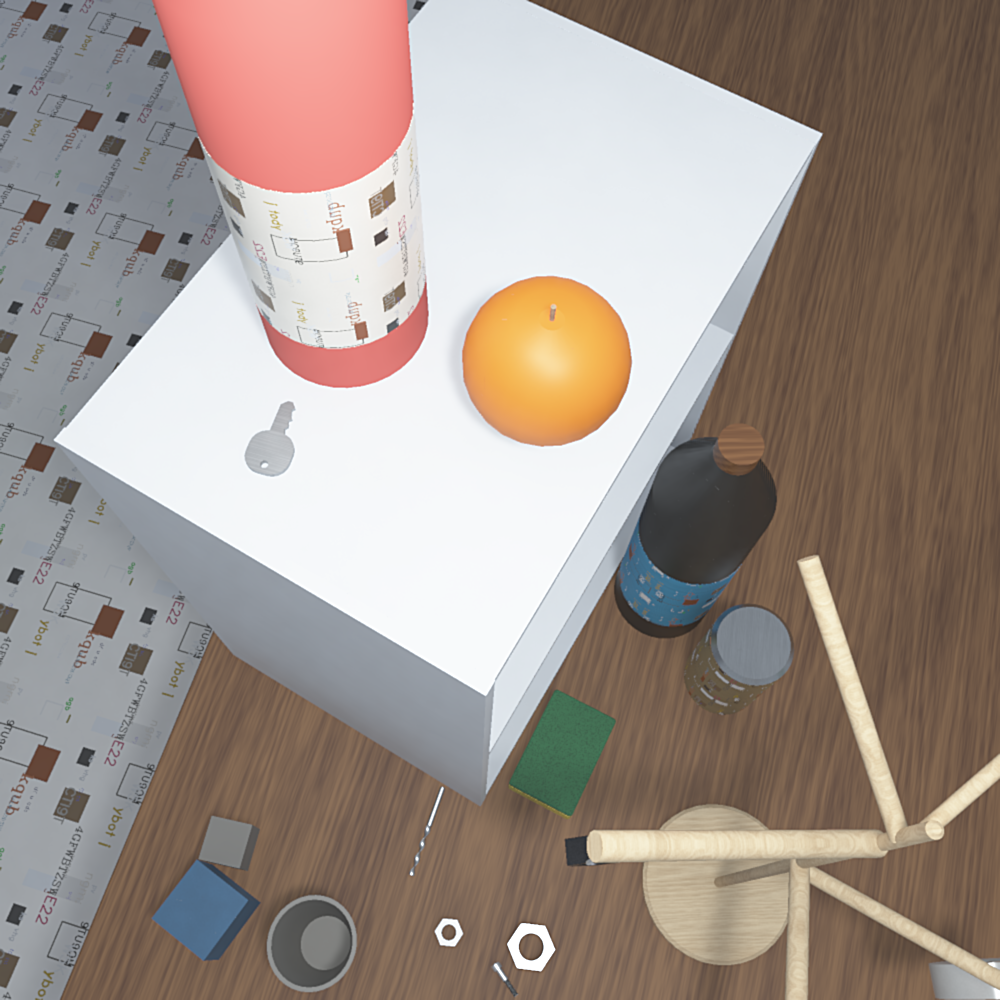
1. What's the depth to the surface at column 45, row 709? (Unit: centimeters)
Roughly 164.5 centimetres.
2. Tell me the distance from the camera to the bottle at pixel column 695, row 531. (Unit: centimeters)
Roughly 72.7 centimetres.
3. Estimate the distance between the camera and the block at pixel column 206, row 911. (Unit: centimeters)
Roughly 80.1 centimetres.
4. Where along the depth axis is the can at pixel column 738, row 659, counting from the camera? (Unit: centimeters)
Roughly 81.5 centimetres.
